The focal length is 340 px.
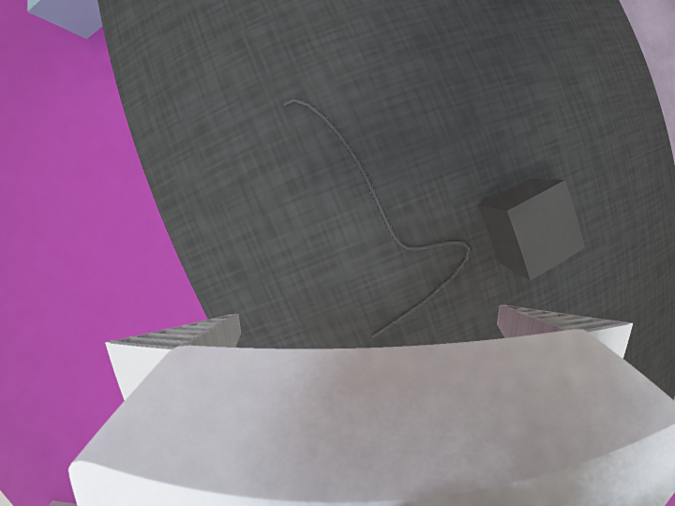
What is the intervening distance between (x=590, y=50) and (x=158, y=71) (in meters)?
0.438

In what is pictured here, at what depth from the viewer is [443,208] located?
28.7cm

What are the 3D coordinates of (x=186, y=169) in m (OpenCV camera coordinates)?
(-0.137, -0.076, 0.284)

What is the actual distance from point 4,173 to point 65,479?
2047 millimetres

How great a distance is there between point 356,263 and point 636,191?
0.325 meters

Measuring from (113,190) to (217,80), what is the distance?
1119mm

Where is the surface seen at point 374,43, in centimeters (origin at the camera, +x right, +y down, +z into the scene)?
(3.2, -18.2, 25.9)

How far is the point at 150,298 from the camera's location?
1.183 metres

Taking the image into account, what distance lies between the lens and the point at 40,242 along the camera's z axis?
1.150 m

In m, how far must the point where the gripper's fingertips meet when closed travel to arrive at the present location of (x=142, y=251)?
1.261

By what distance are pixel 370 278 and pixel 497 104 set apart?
7.75 inches

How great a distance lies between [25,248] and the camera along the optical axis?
1158mm

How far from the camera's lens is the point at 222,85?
0.269 m

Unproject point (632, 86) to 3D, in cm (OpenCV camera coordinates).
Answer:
(33.1, -18.7, 25.2)

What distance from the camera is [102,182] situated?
1095 mm

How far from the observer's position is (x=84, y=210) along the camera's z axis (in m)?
1.118

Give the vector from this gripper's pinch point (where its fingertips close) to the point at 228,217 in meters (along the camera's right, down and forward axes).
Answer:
(-0.110, -0.057, 0.166)

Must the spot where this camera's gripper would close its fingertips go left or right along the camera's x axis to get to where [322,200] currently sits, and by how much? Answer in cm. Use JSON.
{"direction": "left", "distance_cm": 2.5}

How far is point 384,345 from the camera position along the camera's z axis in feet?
1.031

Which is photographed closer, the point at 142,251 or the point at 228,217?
the point at 228,217

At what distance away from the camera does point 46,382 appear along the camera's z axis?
1.311m

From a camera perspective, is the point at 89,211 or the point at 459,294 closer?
the point at 459,294

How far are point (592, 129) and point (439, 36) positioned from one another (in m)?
0.181

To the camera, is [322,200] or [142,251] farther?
[142,251]
